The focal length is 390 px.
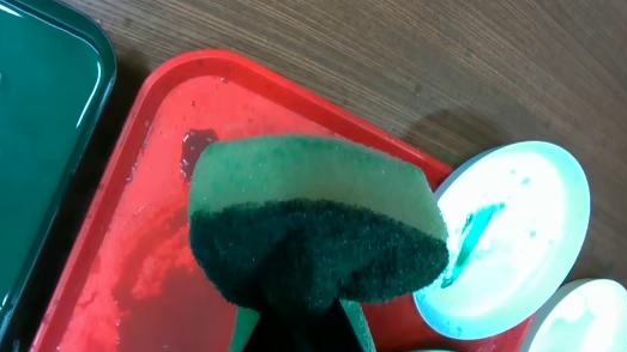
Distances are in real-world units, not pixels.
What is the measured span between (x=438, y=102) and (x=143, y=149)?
0.225 meters

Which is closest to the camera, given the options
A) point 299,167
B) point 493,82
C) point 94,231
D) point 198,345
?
point 299,167

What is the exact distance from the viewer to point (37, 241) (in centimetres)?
21.9

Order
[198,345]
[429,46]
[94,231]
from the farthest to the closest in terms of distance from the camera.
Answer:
[429,46] > [198,345] > [94,231]

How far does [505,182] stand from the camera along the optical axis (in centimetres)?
33.0

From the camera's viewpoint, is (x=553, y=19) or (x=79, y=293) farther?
(x=553, y=19)

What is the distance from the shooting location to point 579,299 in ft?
1.381

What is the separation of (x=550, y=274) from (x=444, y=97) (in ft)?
0.678

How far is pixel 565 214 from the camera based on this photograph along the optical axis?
1.176 feet

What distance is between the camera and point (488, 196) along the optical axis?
330 millimetres

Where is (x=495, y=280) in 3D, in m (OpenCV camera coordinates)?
(0.170, 0.098, 0.363)

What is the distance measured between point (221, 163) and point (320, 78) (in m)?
0.207

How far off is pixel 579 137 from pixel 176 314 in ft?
1.335

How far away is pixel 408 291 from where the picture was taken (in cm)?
9.1

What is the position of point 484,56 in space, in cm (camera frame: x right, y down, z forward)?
(14.4, -10.0, 32.8)

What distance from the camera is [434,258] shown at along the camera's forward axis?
8.4cm

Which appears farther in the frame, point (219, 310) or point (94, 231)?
point (219, 310)

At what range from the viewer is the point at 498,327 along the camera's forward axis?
36.2 cm

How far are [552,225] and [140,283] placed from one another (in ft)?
1.160

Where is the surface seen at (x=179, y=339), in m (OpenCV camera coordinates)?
(-0.092, 0.112, 0.264)

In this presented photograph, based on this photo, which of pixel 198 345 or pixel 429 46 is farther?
pixel 429 46

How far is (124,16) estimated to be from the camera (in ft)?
0.723

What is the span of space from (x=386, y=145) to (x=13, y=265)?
0.248 meters
